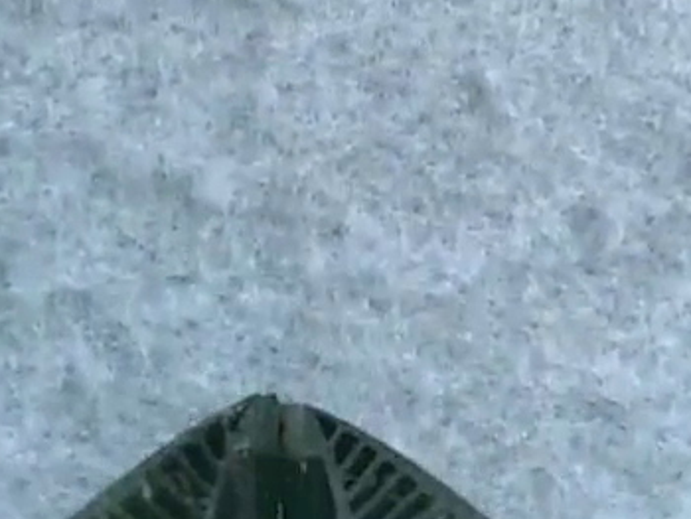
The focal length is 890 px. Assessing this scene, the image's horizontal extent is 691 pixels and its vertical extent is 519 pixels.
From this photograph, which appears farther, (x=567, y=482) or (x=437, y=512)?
(x=567, y=482)

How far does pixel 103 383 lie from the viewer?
145mm

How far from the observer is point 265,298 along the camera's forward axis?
14.7cm

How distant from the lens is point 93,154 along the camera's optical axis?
0.502ft

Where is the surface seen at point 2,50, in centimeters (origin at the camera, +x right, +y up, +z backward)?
(-5.9, 3.6, -15.7)

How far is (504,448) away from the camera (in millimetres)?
142

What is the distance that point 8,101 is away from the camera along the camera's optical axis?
155 mm

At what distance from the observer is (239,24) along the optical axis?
0.157m

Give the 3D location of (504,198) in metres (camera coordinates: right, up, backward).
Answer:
(0.027, 0.010, -0.149)

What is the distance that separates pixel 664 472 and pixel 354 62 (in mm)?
84

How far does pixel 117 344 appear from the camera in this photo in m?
0.147

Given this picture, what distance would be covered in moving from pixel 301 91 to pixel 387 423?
0.189 ft

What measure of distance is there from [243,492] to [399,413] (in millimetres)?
38

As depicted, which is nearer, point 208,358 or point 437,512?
point 437,512

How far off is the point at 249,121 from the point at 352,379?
0.154 feet

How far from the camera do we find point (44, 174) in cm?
15.3

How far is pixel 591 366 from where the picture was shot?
0.144m

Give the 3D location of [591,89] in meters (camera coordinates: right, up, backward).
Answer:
(0.042, 0.029, -0.152)

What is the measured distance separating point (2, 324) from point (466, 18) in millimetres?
93

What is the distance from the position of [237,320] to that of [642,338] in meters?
0.066

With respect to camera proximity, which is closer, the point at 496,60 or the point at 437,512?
the point at 437,512
